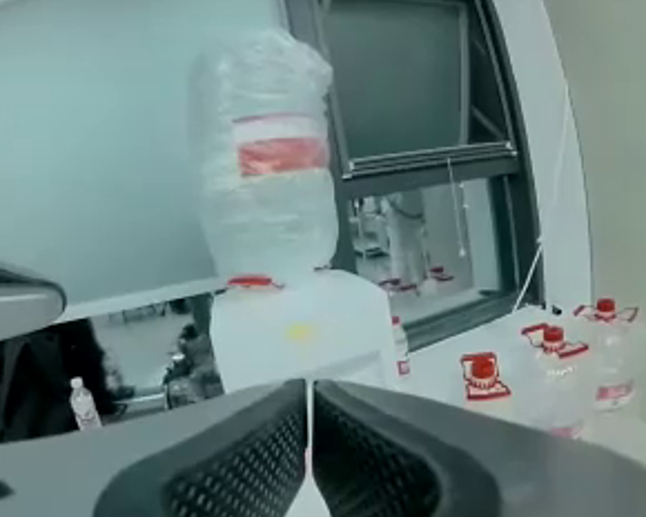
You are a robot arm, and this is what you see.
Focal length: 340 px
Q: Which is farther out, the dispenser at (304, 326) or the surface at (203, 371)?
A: the surface at (203, 371)
